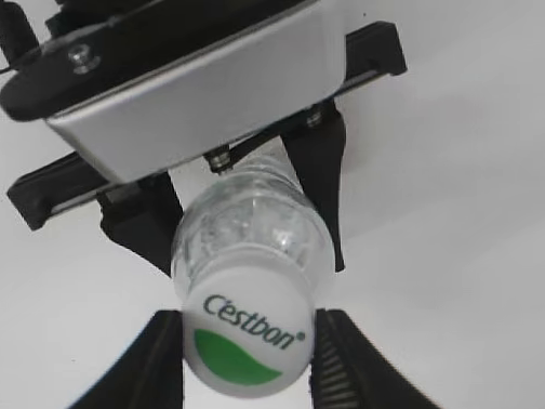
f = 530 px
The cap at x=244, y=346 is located 0.4 cm from the end effector's fingertips.
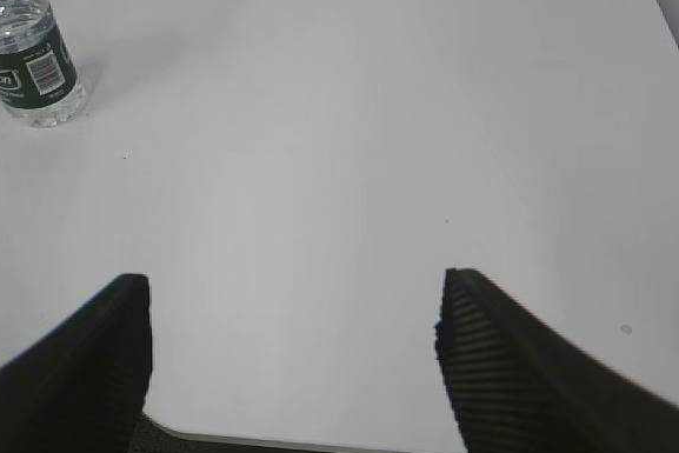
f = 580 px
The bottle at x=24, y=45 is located 33.8 cm from the end effector's fingertips.
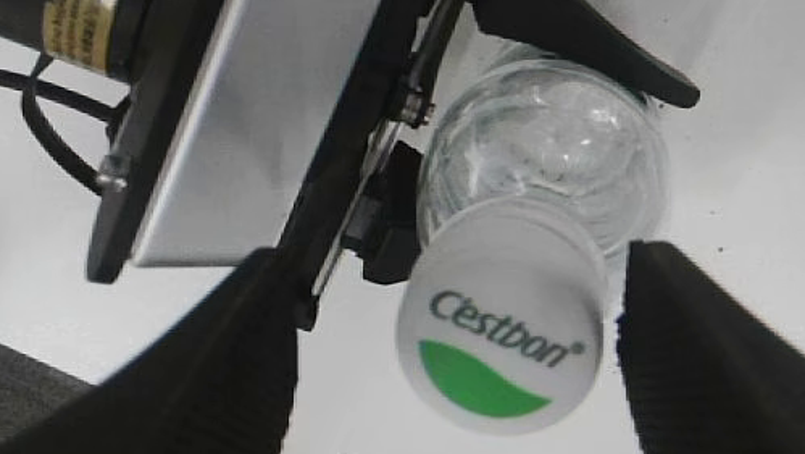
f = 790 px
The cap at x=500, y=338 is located 0.8 cm from the end effector's fingertips.
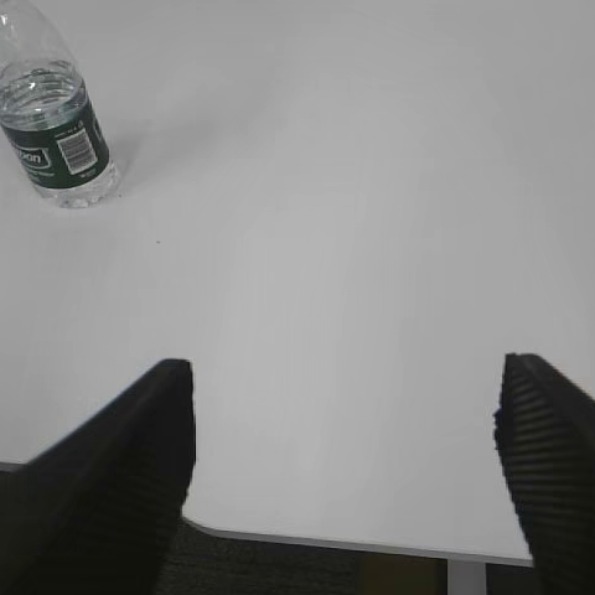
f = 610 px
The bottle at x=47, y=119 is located 34.0 cm from the end effector's fingertips.
